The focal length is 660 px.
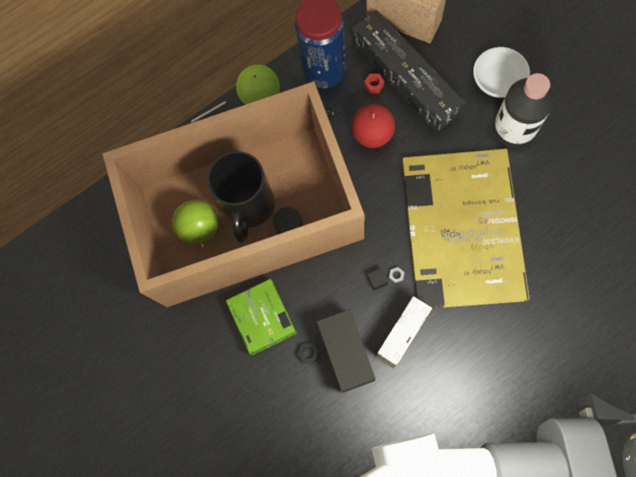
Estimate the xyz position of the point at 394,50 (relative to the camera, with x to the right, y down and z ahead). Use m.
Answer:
(0.115, -0.281, 0.989)

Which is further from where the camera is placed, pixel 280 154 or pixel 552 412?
pixel 280 154

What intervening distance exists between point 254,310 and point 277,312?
1.26 inches

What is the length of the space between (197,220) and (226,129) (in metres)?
0.132

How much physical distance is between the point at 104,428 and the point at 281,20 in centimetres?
105.1

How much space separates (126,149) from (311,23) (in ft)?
0.983

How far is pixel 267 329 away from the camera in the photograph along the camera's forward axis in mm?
905

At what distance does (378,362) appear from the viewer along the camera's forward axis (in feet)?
2.992

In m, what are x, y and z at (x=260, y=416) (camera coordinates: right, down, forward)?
(-0.079, 0.243, 0.904)

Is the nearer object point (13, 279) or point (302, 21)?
point (302, 21)

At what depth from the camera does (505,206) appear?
0.940 meters

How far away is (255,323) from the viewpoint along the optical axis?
90.8 cm

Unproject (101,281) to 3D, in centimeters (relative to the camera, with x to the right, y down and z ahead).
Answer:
(-31.6, 6.2, 96.7)

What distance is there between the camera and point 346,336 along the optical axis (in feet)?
2.816

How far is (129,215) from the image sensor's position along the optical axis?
2.846ft

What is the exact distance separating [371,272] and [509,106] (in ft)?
0.959

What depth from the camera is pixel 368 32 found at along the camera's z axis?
100.0cm

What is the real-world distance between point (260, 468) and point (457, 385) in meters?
0.288

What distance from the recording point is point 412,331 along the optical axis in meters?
0.844

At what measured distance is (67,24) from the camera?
3.841 ft
